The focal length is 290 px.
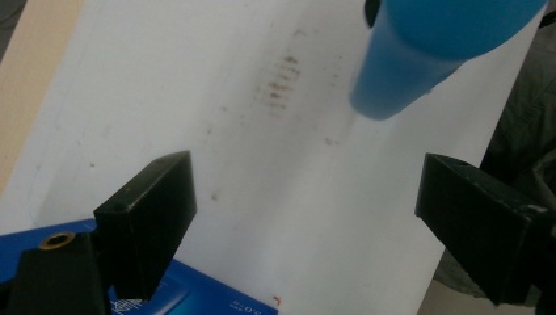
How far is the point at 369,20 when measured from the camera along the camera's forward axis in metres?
0.148

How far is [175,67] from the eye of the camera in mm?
336

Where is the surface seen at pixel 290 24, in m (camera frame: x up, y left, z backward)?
(0.155, -0.014, -0.329)

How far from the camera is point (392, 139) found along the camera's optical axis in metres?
0.317

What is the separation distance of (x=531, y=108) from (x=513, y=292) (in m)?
0.494

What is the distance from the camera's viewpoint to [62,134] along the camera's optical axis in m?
0.342

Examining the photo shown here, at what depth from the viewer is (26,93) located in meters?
0.350

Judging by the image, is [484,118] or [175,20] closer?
[484,118]

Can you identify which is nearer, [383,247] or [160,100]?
[383,247]

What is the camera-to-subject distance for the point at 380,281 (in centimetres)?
31.3

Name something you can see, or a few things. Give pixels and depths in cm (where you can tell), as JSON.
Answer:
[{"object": "stained mat", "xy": [262, 131], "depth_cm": 32.7}, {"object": "bottle", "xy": [413, 64]}]

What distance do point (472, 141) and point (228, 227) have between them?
0.946ft

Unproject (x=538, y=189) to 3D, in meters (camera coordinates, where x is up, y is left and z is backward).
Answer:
(-0.045, -0.371, -0.403)

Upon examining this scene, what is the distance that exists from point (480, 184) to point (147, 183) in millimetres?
92

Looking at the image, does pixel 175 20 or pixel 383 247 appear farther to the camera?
pixel 175 20

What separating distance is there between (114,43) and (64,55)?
0.213 feet

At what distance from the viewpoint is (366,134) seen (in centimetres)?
31.9

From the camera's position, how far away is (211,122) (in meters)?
0.331
